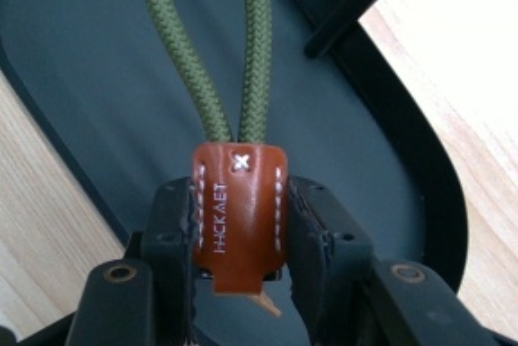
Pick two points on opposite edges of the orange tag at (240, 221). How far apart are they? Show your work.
Actual size ~ 3.6 cm
Opposite edges: (240, 143), (240, 292)
Size in the image = 292 - 143 = 149 px
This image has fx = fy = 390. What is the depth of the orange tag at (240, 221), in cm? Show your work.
Distance = focal length * actual size / size in the image = 390 * 3.6 / 149 = 9.4 cm
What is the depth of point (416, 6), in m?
0.23
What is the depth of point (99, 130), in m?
0.20
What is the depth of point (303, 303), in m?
0.09
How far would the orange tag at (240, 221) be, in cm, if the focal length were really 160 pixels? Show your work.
Distance = focal length * actual size / size in the image = 160 * 3.6 / 149 = 3.9 cm
